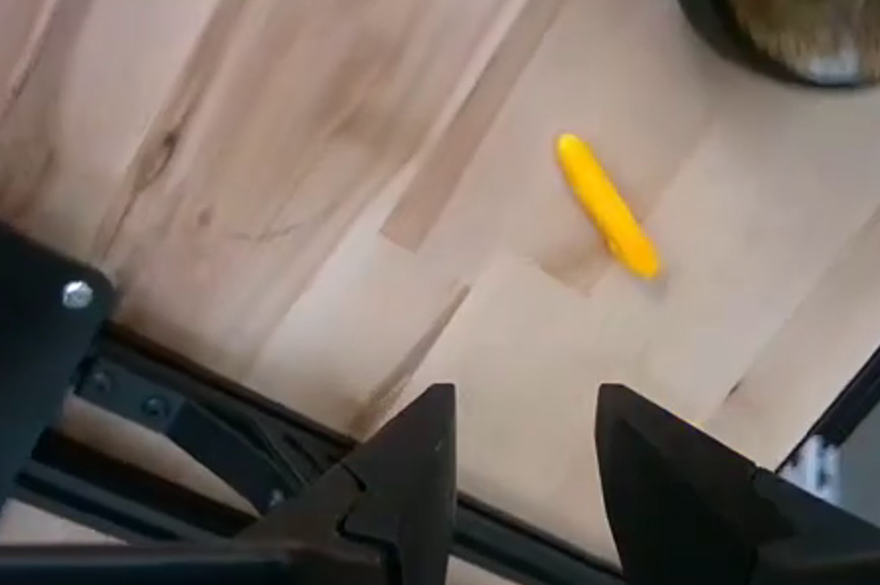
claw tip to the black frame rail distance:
6.9 inches
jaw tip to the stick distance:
6.2 inches
